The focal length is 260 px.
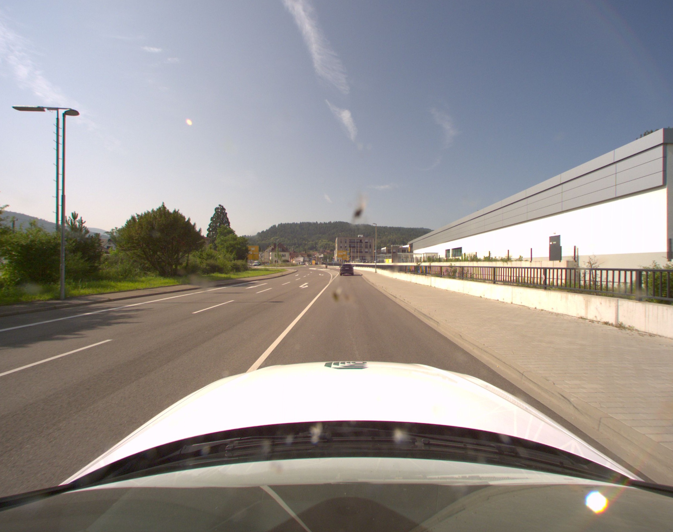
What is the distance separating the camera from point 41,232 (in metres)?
14.3

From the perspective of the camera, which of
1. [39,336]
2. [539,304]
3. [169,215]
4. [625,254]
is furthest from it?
[169,215]

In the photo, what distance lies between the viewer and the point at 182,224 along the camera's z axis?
20468 mm

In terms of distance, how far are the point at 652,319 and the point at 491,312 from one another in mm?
2962

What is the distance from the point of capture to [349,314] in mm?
8036

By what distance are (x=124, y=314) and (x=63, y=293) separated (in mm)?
5365

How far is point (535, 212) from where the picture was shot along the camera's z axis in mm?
23057

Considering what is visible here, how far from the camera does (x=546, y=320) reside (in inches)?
243

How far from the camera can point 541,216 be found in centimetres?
2260

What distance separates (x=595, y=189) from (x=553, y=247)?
548 centimetres

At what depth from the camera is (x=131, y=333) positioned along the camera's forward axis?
625 centimetres

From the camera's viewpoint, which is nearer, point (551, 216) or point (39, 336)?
point (39, 336)

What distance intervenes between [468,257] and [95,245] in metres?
34.8

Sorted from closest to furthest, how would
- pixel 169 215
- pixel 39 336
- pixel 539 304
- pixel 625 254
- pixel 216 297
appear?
pixel 39 336
pixel 539 304
pixel 216 297
pixel 625 254
pixel 169 215

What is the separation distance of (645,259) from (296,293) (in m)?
19.8

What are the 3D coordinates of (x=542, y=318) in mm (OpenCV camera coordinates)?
(5198, 1320, 6437)

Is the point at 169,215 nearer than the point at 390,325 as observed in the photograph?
No

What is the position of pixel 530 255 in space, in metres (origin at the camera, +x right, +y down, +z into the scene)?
(18.47, -0.98, 24.17)

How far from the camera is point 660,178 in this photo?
13372mm

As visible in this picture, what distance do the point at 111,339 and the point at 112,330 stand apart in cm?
111

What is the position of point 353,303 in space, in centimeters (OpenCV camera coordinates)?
(69, 146, 1012)

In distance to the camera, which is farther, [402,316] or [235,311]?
[235,311]

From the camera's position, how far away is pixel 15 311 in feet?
29.8
